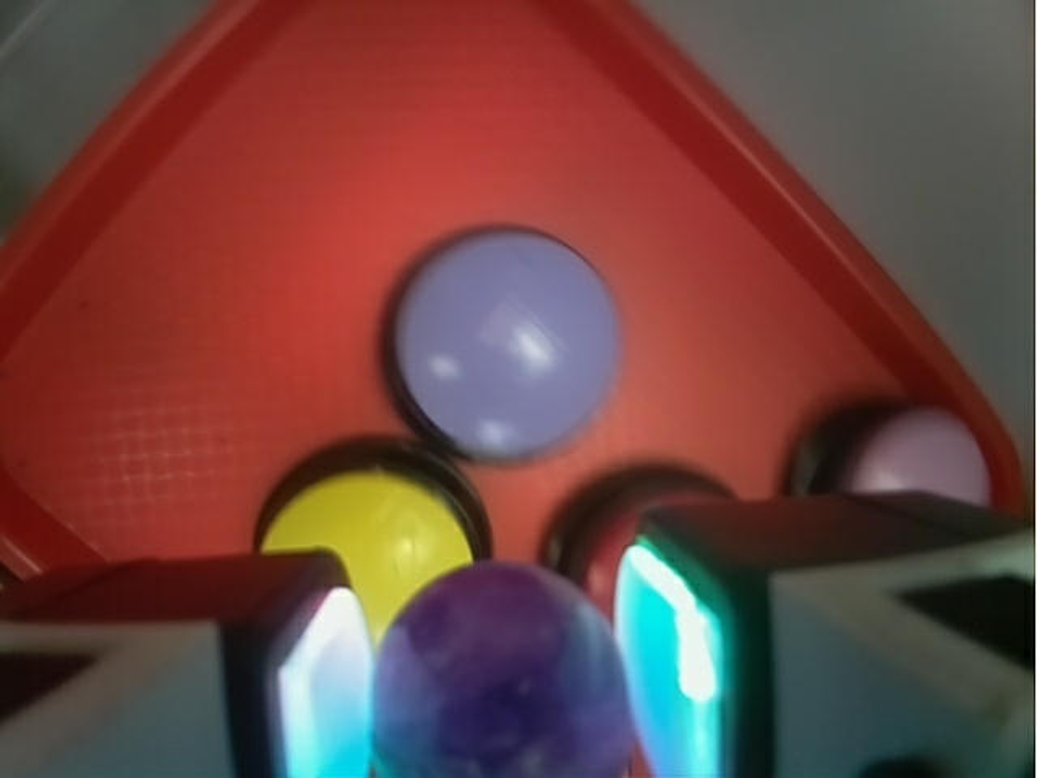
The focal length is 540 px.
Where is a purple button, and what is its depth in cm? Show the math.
Position in the image: (506, 344)
Edges: (418, 268), (590, 421)
Apparent size = √((590 - 418)² + (421 - 268)²) = 230 px
True size ≈ 7.4 cm
Distance from the camera = focal length · true size / apparent size = 540 · 7.4 / 230 = 17.4 cm
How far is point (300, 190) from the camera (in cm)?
18.5
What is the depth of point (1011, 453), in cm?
21.8
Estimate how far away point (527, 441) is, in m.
0.171
